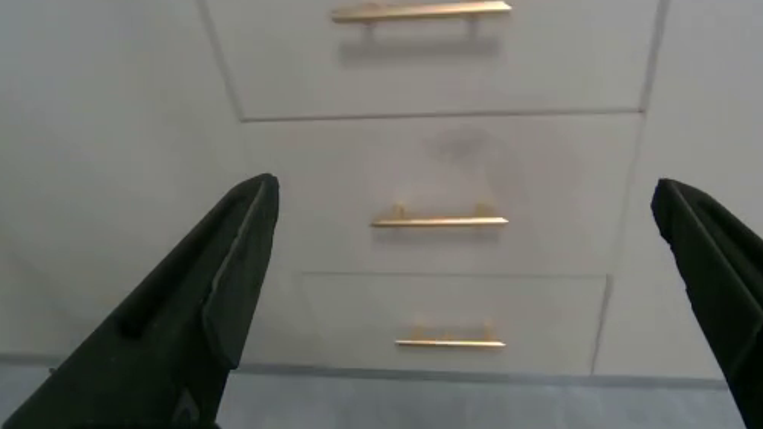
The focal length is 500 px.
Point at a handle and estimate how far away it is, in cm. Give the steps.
Pixel: (369, 12)
Endpoints: (331, 15), (510, 7)
Apparent span = √((510 - 331)² + (15 - 7)²) = 179 px
Physical span ≈ 14.6 cm
Distance from the camera = focal length · physical span / apparent span = 500 · 14.6 / 179 = 40.8 cm
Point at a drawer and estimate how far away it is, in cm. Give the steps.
Pixel: (549, 58)
Endpoints: (215, 24), (652, 24)
Apparent span = 652 - 215 = 437 px
Physical span ≈ 36.8 cm
Distance from the camera = focal length · physical span / apparent span = 500 · 36.8 / 437 = 42.1 cm
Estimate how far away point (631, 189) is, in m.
0.512
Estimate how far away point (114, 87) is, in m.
0.488
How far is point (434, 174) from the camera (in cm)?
52.2
